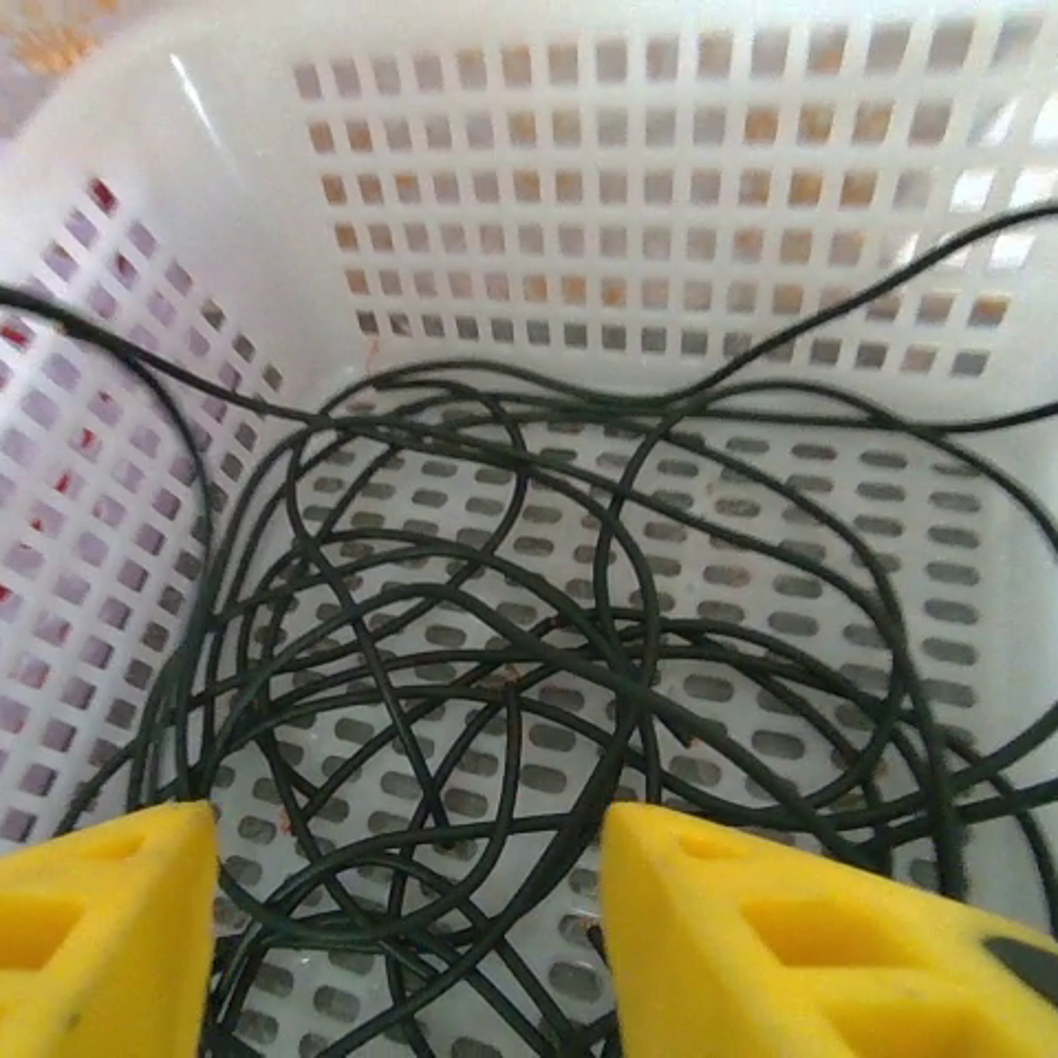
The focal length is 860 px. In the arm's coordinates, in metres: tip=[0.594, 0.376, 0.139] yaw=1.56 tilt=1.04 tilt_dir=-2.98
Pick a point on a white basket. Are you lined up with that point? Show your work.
White basket: at (294, 197)
Spot straight below the gripper: (546, 944)
Error right in the picture ≈ -0.044 m
Error up in the picture ≈ 0.175 m
Picture right, in the arm's axes = (cos(yaw), sin(yaw)) = (cos(1.56), sin(1.56)) = (0.011, 1.000)
Picture up, in the arm's axes = (-sin(yaw), cos(yaw)) = (-1.000, 0.011)
Move = error right · picture right + error up · picture up = -0.044 · (0.011, 1.000) + 0.175 · (-1.000, 0.011) = (-0.175, -0.042) m
Goal = tip + move = (0.594, 0.376) + (-0.175, -0.042) = (0.419, 0.334) m
Distance to move = √((-0.175)² + (-0.042)²) = 0.180 m
Lined up (within 0.02 m)? 0.180 ≥ 0.02, so no
